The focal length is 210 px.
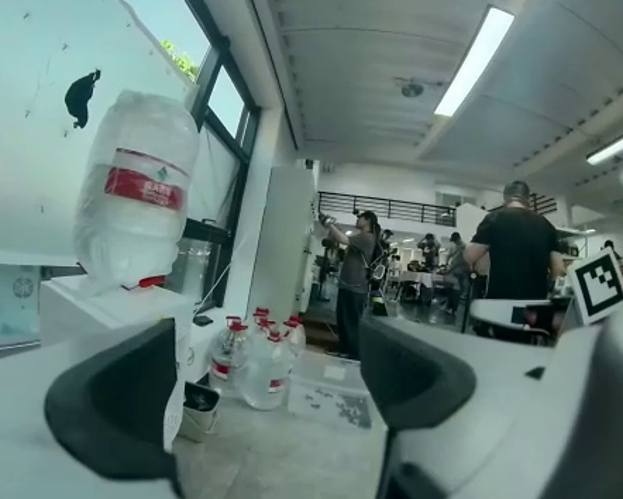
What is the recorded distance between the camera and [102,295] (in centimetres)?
32.7

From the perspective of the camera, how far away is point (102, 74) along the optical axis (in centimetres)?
44.4

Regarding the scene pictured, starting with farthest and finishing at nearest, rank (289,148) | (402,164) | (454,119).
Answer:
(402,164) → (289,148) → (454,119)

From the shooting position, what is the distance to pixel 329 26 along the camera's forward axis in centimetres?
123.4

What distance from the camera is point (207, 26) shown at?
921 mm

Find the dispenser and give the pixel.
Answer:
[126, 324]

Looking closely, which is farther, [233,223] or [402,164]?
[402,164]

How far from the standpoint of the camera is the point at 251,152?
80.09 inches

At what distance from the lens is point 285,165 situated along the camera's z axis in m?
2.589

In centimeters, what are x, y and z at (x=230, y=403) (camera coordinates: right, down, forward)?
(-47.4, 102.2, 119.5)

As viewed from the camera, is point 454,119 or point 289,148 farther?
point 289,148

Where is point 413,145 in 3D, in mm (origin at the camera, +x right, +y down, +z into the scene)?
(1647, -1544, 2998)

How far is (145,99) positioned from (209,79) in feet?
3.948

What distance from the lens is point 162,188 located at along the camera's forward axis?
0.380m

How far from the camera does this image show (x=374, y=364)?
0.273 ft

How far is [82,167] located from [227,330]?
1.252m

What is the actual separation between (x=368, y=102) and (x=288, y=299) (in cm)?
239.5

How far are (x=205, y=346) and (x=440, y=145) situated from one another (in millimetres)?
3659
